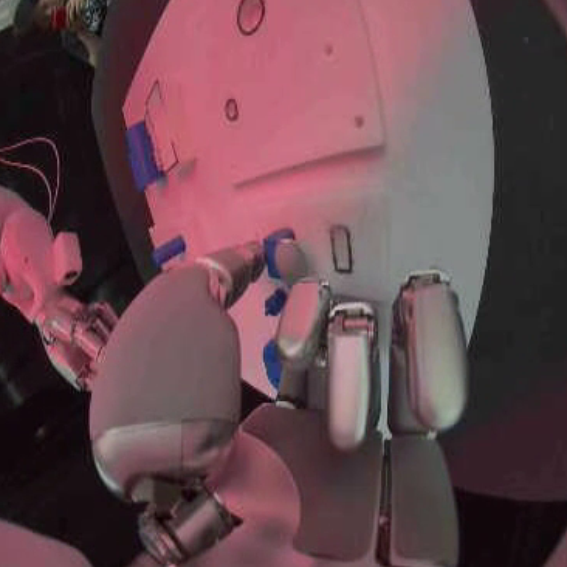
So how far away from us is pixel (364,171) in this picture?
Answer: approximately 95 millimeters
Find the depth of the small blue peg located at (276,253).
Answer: approximately 120 millimeters
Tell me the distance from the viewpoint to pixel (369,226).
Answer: approximately 102 millimeters
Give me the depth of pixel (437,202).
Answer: approximately 80 millimeters
